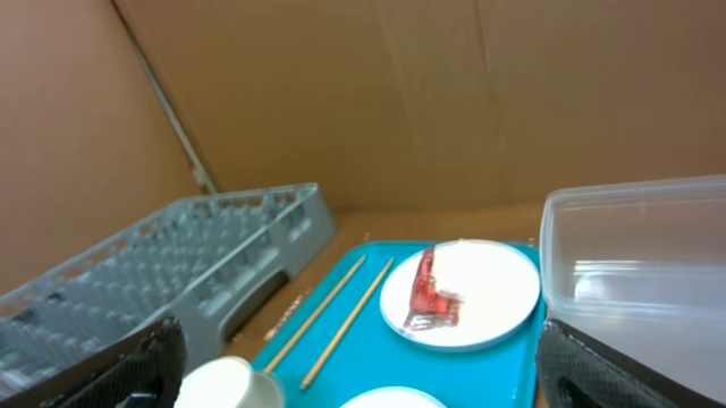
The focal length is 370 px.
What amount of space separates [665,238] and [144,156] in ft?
3.60

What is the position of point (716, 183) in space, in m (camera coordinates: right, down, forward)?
(0.331, -0.018, 0.339)

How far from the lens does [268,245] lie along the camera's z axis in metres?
0.60

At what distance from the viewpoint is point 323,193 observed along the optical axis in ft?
2.74

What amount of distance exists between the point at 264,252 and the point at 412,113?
1.121 feet

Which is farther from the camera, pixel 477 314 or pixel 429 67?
pixel 429 67

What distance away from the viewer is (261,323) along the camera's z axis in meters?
0.54

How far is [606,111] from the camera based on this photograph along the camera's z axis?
0.50 m

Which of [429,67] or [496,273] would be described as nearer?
[496,273]

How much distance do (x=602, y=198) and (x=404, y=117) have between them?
353mm

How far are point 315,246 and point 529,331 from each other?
0.40 meters

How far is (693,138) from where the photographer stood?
0.47m

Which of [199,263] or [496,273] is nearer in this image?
[496,273]

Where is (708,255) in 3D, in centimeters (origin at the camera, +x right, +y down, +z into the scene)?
(35.1, 5.4, 36.7)

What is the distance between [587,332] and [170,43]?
0.95 m

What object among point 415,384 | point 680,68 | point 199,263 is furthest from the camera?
point 199,263

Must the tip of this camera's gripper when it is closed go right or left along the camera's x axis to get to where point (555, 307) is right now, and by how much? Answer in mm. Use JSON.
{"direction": "right", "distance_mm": 146}

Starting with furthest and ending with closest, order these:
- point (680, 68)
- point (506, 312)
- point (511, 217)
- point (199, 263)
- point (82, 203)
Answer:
point (82, 203), point (199, 263), point (511, 217), point (680, 68), point (506, 312)

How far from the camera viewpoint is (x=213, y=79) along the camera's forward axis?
0.83 metres

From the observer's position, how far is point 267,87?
30.22 inches

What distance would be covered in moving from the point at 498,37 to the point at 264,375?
522mm

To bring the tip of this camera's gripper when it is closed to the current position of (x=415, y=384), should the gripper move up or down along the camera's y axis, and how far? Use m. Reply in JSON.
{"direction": "down", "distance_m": 0.143}

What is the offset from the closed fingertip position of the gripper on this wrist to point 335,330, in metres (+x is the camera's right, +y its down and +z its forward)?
(-0.031, 0.128, 0.372)

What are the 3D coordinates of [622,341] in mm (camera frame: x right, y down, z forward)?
(188, 100, 261)

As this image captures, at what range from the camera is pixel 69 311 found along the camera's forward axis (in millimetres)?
682

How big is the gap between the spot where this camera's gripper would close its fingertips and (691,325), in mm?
256

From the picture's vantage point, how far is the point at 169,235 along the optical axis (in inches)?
34.46
